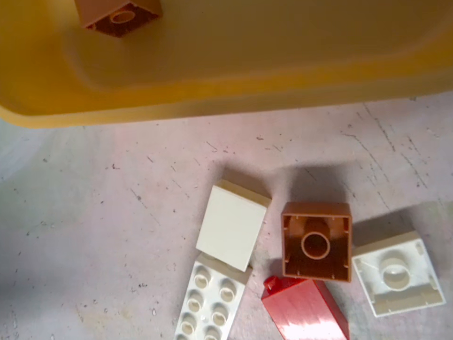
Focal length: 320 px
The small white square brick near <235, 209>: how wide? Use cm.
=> Approximately 3.2 centimeters.
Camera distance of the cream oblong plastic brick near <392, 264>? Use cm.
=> Approximately 15.5 centimeters.
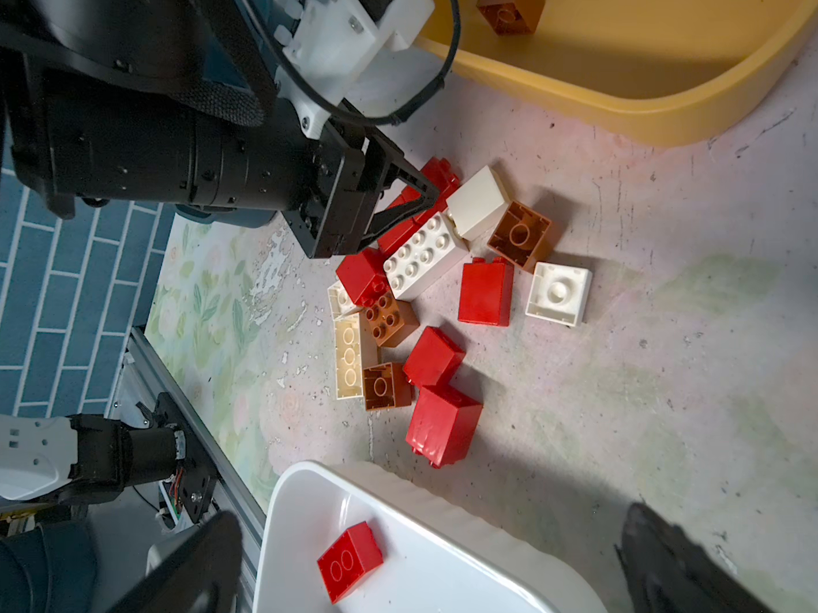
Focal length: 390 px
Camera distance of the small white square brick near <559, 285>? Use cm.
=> Approximately 23.5 centimeters.
